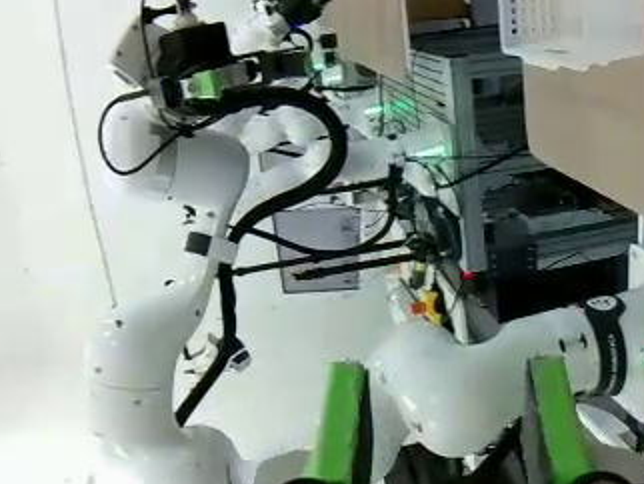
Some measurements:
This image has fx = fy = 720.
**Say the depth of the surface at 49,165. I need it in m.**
4.41 meters

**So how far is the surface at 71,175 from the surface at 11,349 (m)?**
1.25 meters

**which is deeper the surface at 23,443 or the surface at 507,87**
The surface at 23,443

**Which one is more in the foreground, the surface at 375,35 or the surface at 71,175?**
The surface at 375,35

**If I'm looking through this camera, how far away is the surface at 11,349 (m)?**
4.58 meters

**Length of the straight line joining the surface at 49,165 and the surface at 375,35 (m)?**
3.08 meters

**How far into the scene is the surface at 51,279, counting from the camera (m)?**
4.57 meters

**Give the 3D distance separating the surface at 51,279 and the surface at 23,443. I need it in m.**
1.11 meters

